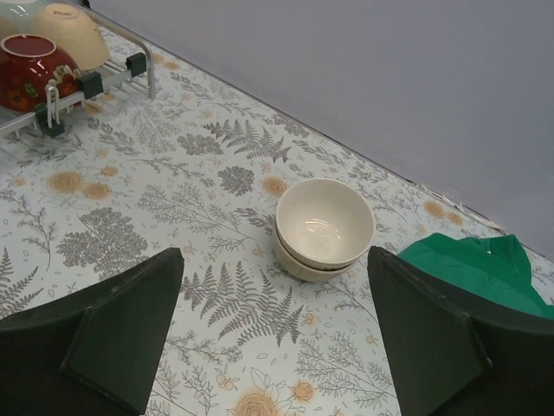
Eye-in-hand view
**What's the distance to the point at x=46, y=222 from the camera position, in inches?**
around 15.6 in

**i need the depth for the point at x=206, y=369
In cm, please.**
around 34.2 cm

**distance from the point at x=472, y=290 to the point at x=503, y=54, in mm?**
around 335 mm

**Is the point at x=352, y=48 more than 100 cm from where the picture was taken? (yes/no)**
no

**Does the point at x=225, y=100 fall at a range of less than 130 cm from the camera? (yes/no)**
yes

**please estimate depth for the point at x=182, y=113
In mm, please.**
around 585 mm

